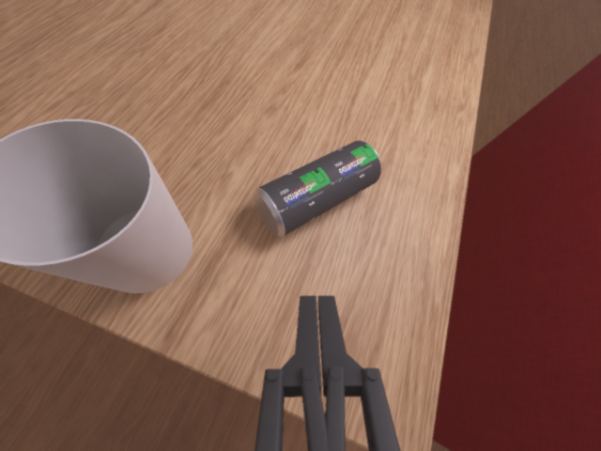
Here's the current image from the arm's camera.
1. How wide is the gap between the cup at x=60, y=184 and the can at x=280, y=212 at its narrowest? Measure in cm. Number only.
6.7
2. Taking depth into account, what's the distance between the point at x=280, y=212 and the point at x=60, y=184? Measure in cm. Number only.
15.8
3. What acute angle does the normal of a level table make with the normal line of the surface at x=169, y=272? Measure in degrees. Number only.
88
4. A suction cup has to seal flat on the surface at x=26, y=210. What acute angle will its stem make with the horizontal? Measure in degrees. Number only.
1
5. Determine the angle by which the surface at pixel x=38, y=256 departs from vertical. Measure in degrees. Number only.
1
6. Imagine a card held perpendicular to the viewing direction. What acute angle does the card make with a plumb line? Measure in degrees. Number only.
66
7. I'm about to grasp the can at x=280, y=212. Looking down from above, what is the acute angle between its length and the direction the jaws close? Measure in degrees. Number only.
34
